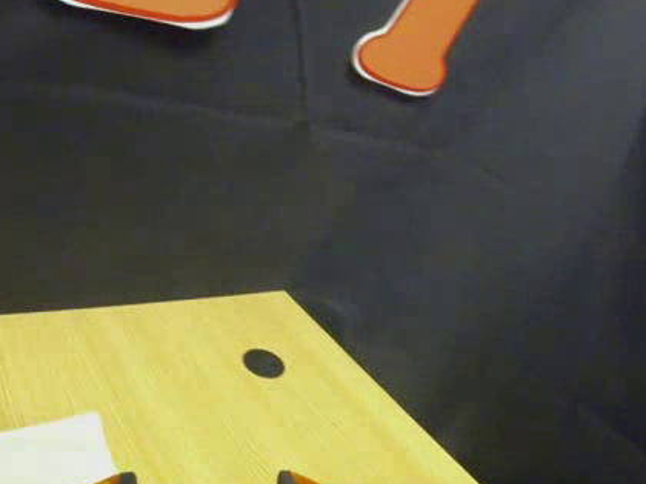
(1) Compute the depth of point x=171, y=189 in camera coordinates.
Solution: Its depth is about 46 centimeters.
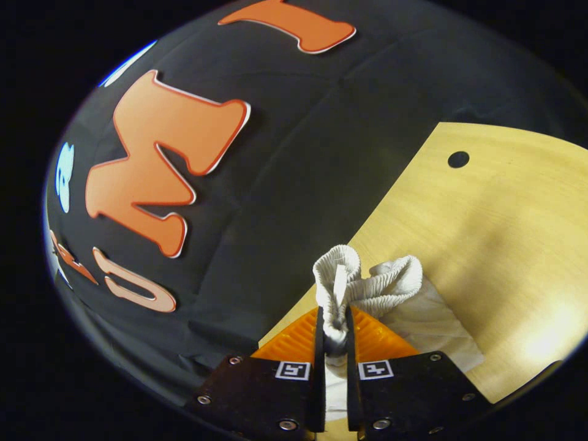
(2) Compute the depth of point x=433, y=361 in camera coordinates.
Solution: Its depth is about 5 centimeters.
